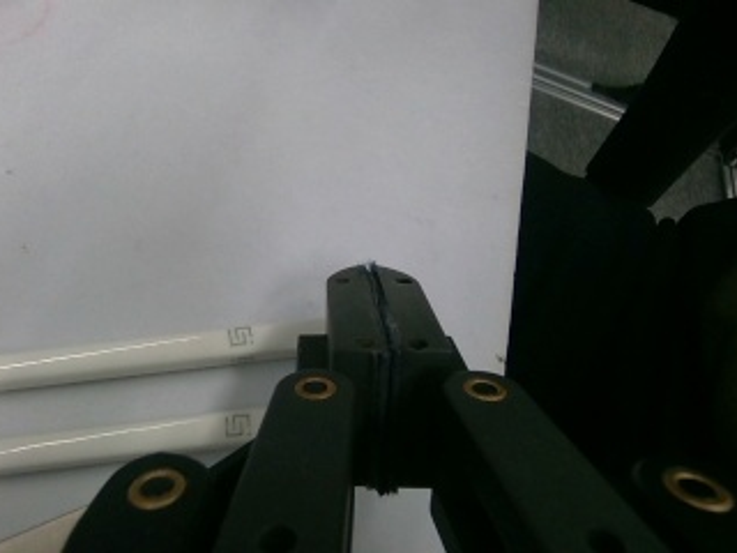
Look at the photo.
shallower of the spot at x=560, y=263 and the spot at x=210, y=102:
The spot at x=210, y=102
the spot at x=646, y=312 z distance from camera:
24cm
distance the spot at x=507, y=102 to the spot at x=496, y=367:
9cm
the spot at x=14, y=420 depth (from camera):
9cm
